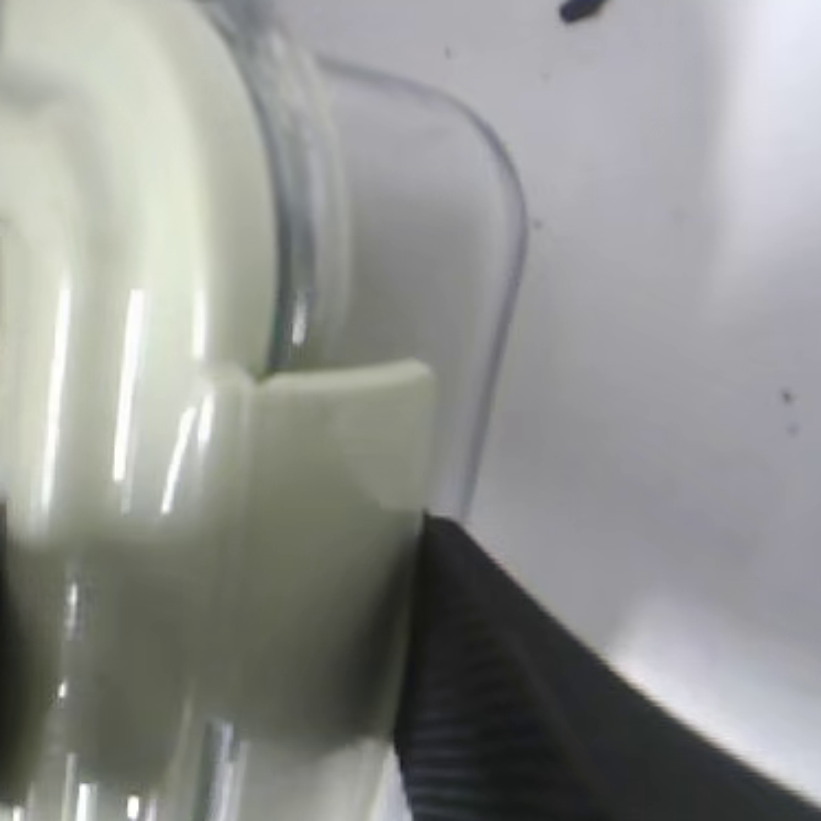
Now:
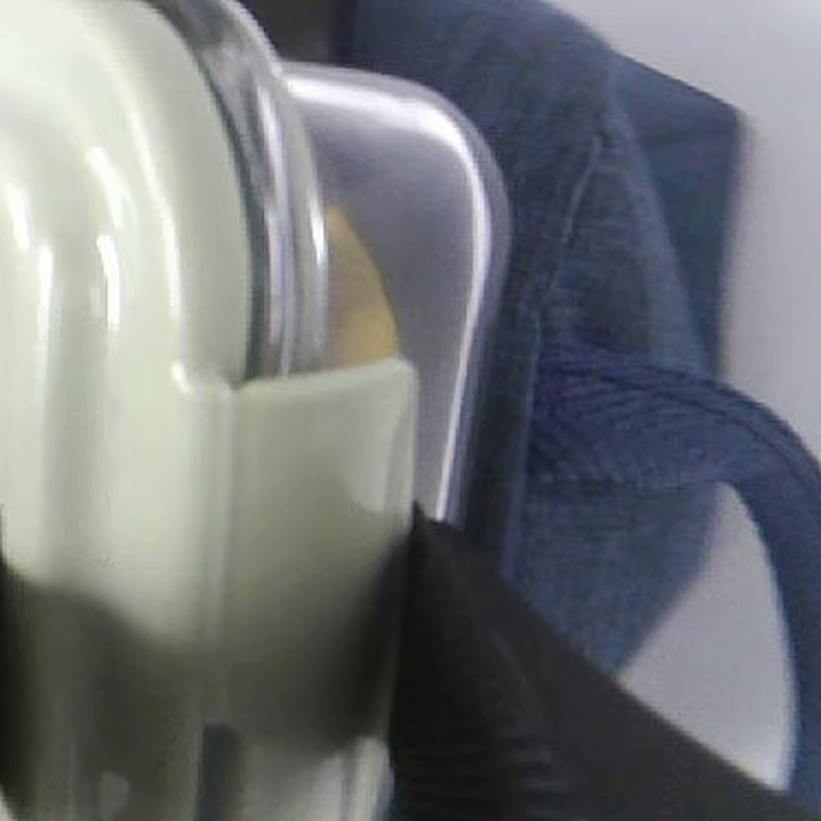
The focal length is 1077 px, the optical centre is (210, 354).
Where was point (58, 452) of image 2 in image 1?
moved
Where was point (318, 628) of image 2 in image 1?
moved
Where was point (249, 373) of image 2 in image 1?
moved
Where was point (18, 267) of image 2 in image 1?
moved
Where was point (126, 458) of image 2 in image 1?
moved
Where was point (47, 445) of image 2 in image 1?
moved
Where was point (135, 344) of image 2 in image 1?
moved
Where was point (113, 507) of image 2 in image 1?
moved
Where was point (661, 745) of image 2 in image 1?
on the gripper
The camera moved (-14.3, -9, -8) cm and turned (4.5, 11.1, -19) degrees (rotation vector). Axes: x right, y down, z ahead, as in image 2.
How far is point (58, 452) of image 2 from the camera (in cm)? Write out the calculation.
Same point in image 1: it moved, so can't triangulate
Estimated depth ≈ 9.6 cm
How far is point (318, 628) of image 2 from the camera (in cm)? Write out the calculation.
Same point in image 1: it moved, so can't triangulate
Estimated depth ≈ 9.7 cm
